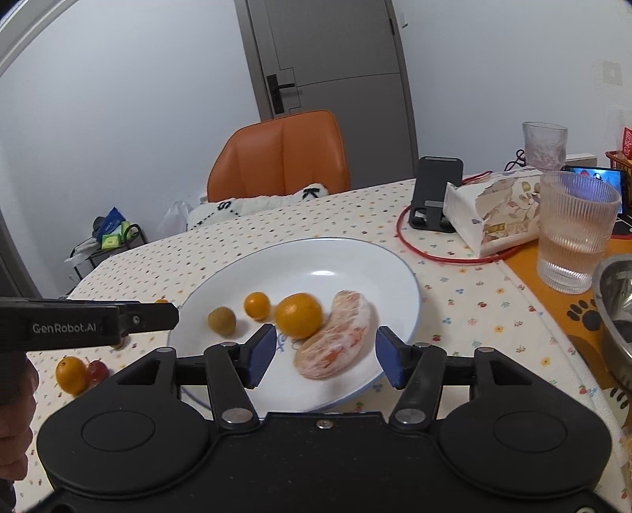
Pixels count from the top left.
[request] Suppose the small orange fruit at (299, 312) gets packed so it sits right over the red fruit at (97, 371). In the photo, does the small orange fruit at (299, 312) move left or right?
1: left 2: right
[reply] 1
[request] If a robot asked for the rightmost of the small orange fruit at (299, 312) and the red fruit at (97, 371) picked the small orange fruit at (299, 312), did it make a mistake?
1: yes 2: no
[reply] 2
